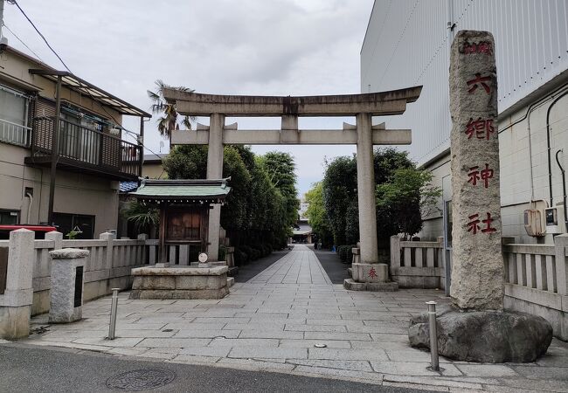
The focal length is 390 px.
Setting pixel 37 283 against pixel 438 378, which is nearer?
pixel 438 378

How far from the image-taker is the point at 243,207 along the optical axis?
19250mm

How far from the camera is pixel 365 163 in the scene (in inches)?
527

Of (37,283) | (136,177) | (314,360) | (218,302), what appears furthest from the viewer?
(136,177)

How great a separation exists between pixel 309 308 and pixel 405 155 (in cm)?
1032

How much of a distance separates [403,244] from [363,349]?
23.9 ft

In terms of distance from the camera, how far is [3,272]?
22.6 ft

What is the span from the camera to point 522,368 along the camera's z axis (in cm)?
538

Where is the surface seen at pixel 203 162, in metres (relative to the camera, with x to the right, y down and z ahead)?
(-3.59, -1.49, 17.38)

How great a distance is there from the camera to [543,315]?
7125mm

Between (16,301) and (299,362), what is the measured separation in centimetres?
506

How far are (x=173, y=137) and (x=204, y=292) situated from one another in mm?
5944

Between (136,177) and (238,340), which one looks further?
(136,177)

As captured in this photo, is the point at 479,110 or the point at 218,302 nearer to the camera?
the point at 479,110

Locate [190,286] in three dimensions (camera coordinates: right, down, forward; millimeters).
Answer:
(-2610, 2512, 10969)

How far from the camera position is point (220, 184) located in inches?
472

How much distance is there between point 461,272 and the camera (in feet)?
21.0

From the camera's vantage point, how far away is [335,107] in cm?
1371

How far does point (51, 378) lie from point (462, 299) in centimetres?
603

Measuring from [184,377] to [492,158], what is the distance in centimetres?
589

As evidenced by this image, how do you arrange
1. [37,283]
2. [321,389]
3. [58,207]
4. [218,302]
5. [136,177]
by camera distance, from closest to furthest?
1. [321,389]
2. [37,283]
3. [218,302]
4. [58,207]
5. [136,177]

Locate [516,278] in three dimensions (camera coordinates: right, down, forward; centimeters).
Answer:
(485, 171, 818)

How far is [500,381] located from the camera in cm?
490
